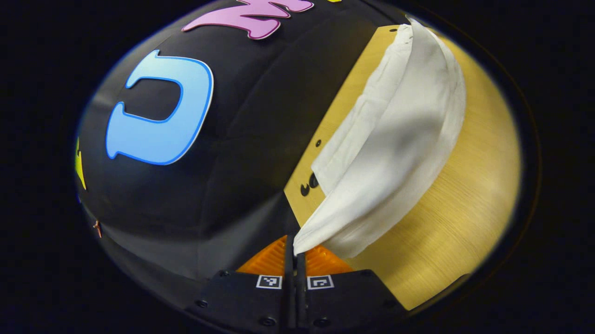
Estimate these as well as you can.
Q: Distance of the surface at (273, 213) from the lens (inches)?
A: It's 21.3 in away.
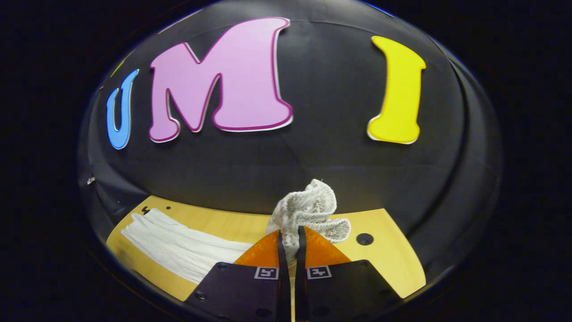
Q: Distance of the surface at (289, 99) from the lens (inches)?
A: It's 9.9 in away.
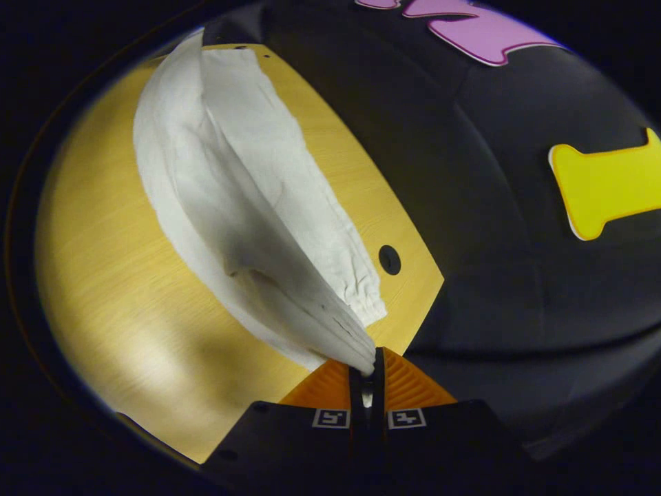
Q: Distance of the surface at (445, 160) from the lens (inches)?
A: It's 12.6 in away.
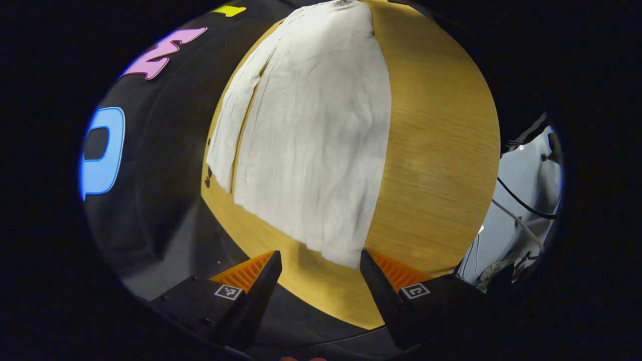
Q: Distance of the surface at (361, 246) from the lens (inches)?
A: It's 5.7 in away.
